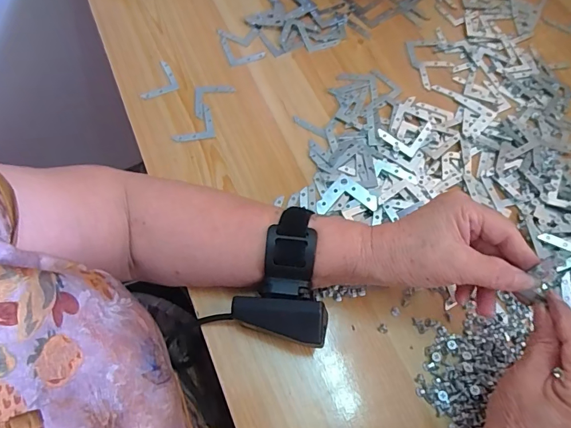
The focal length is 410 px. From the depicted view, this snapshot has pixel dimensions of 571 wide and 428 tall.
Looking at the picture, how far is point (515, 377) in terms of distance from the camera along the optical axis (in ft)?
0.865

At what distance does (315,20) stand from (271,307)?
14.10 inches

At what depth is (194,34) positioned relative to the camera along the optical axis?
0.472 m

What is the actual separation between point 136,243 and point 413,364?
236 millimetres

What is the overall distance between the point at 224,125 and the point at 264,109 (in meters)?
0.046

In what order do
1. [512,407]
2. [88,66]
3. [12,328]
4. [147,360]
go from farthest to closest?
1. [88,66]
2. [512,407]
3. [147,360]
4. [12,328]

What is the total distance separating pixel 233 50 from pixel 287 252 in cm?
27.6

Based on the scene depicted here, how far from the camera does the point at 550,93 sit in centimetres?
46.6

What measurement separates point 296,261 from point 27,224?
0.549 feet

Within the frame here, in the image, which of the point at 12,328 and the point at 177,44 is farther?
the point at 177,44

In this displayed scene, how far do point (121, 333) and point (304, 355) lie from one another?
163 mm

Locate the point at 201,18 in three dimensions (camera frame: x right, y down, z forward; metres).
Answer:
(-0.099, -0.230, 0.483)

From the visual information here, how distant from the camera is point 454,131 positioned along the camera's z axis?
0.428 metres

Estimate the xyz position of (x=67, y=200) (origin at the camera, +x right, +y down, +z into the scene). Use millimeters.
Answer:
(-139, -9, 260)

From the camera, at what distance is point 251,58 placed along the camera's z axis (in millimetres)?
461

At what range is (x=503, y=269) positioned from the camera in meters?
0.272

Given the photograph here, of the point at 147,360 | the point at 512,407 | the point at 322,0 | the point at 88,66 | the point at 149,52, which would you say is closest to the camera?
the point at 147,360

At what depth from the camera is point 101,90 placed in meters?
0.810

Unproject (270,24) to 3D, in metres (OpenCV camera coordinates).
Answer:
(-0.018, -0.223, 0.485)

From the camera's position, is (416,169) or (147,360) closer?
(147,360)

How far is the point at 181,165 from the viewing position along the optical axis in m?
0.397

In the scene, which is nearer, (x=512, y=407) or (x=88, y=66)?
(x=512, y=407)

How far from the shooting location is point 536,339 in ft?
0.892
